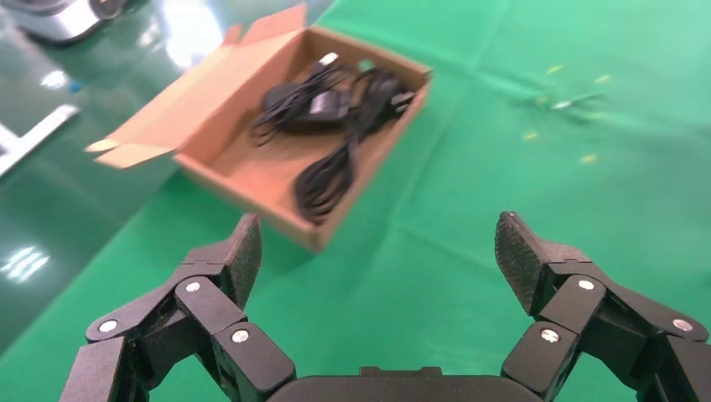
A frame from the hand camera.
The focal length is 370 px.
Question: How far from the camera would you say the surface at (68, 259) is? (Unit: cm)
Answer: 121.1 centimeters

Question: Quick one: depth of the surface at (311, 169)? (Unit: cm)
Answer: 39.6 centimeters

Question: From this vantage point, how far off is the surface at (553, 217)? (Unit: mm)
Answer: 366 millimeters

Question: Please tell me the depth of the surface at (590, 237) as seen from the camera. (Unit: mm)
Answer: 353 millimeters

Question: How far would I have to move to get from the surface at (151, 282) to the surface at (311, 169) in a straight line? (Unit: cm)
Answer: 19.4 centimeters

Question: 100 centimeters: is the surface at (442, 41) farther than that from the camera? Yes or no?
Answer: no

